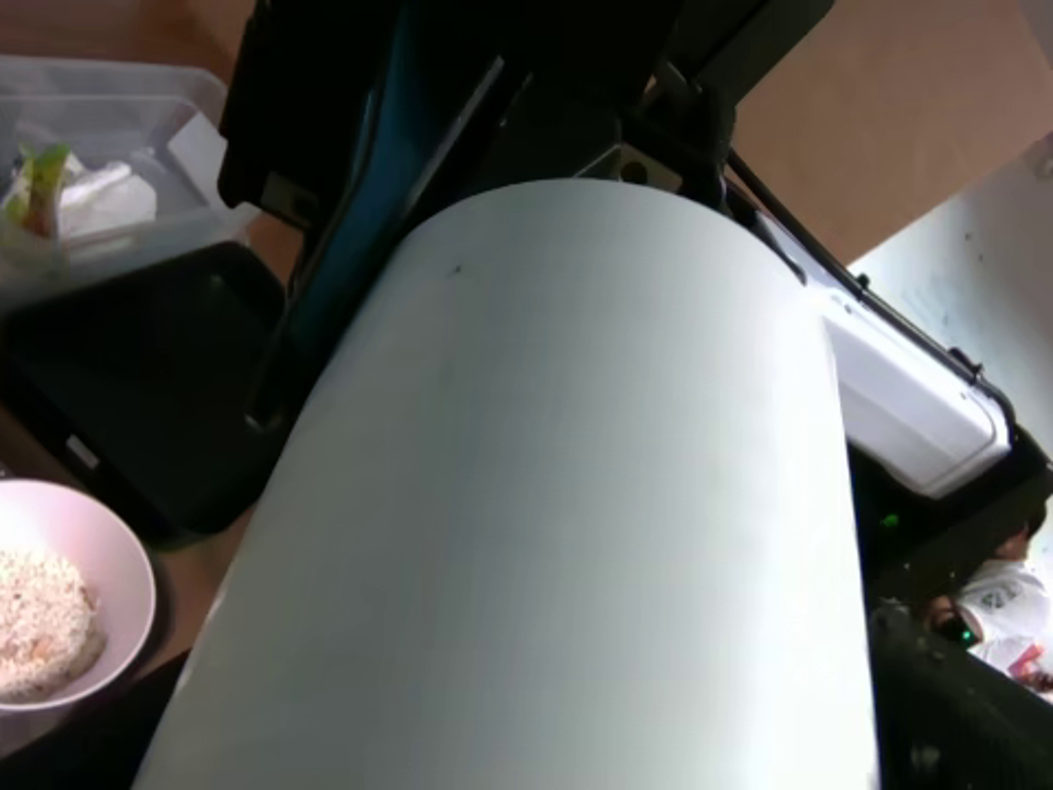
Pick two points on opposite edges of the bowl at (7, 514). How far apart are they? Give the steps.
True size ≈ 11.4 cm
Edge pixels: (12, 481), (12, 712)
Apparent size = 712 − 481 = 231 px
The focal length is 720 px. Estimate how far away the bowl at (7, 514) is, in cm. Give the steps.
Distance = focal length × true size ÷ apparent size = 720 × 11.4 ÷ 231 = 35.5 cm
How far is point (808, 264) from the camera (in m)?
0.301
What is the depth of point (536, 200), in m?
0.092
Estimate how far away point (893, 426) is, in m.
0.333
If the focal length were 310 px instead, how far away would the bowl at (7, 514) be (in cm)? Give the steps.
Distance = focal length × true size ÷ apparent size = 310 × 11.4 ÷ 231 = 15.3 cm
